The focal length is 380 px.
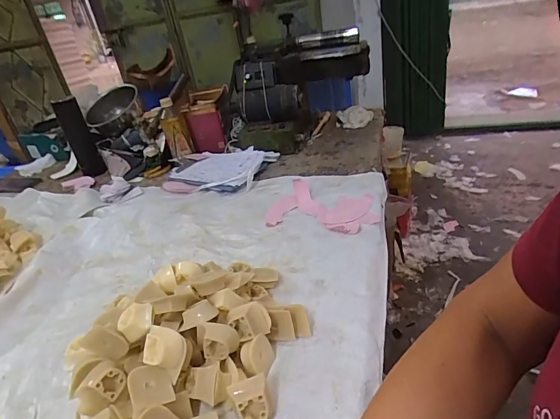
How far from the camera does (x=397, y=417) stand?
0.889 feet

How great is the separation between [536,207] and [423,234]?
0.568m

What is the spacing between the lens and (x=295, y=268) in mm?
601

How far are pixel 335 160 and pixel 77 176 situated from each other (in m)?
0.717

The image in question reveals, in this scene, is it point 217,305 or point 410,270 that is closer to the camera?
point 217,305

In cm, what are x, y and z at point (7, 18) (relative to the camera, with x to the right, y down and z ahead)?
(-155.8, -109.7, 220.0)

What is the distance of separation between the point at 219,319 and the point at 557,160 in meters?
2.325

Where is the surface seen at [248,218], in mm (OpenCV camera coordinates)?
(-61, 18, 739)

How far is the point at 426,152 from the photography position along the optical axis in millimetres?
2462

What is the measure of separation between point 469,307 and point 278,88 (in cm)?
84.3

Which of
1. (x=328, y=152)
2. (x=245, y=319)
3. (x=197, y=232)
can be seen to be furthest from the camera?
(x=328, y=152)

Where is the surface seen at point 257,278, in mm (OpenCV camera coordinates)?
(-33, 102, 551)

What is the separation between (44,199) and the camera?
3.261 ft

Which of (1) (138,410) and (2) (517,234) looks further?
(2) (517,234)

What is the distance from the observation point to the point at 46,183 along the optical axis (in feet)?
3.521

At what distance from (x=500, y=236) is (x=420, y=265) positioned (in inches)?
16.82

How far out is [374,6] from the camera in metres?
2.437

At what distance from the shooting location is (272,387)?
1.402ft

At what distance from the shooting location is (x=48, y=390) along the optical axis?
1.545 ft

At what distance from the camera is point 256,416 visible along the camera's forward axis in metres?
0.380

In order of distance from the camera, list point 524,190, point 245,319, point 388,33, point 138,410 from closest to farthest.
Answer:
point 138,410, point 245,319, point 524,190, point 388,33

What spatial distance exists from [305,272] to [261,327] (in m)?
0.162

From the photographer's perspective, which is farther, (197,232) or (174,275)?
(197,232)
